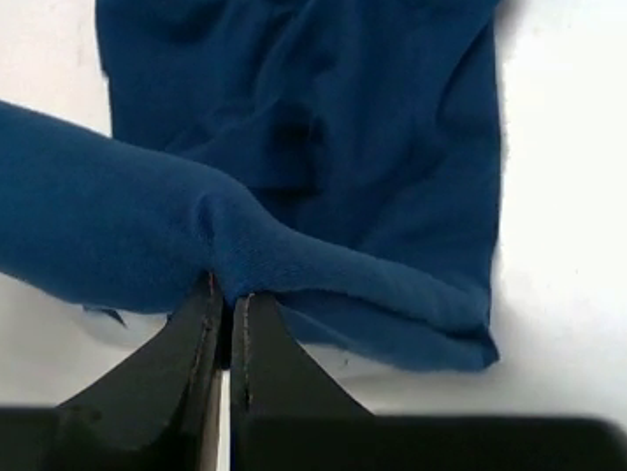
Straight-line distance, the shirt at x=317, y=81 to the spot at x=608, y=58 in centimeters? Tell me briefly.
It comes to 13.1 centimetres.
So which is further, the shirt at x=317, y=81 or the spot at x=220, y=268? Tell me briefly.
The shirt at x=317, y=81 is further.
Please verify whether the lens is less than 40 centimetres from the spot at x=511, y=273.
Yes
